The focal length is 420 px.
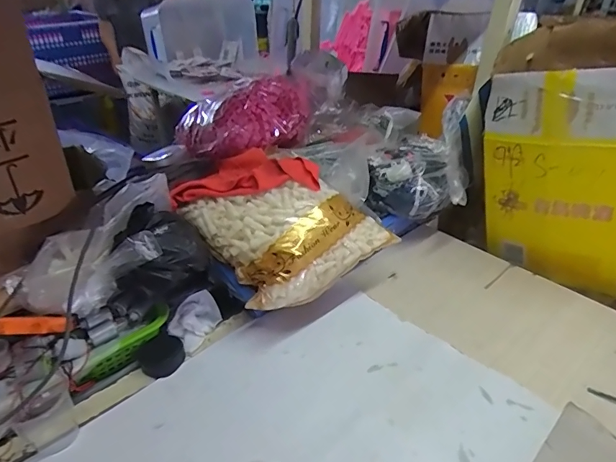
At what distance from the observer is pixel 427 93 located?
38.09 inches

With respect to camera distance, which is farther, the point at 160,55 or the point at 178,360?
the point at 160,55

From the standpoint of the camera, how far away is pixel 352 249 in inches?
23.69

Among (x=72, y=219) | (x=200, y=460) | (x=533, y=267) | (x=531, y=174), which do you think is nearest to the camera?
(x=200, y=460)

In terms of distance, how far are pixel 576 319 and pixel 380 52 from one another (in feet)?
3.791

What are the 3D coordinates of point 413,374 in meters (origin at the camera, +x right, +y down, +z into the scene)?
(0.140, 0.190, 0.560)

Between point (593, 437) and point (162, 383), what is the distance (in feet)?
1.680

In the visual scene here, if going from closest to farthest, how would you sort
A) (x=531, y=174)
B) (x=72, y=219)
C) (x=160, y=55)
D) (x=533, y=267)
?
(x=72, y=219) < (x=531, y=174) < (x=533, y=267) < (x=160, y=55)

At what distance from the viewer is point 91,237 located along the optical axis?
1.651 ft

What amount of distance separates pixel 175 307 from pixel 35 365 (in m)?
0.172

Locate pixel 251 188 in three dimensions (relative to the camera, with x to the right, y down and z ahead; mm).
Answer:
(-82, -62, 610)

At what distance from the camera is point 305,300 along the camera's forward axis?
1.913 ft

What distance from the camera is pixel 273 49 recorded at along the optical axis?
77.72 inches

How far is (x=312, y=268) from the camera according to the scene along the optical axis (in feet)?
1.858

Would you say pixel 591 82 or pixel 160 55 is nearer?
pixel 591 82

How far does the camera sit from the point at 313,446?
474mm

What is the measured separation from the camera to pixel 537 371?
57.0 cm

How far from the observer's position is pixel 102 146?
2.372 feet

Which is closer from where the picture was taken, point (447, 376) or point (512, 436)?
point (512, 436)

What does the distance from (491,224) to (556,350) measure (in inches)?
10.85

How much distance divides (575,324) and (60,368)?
705 millimetres

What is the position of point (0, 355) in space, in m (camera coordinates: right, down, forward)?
(-0.359, 0.146, 0.492)

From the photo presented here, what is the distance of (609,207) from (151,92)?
6.007 feet
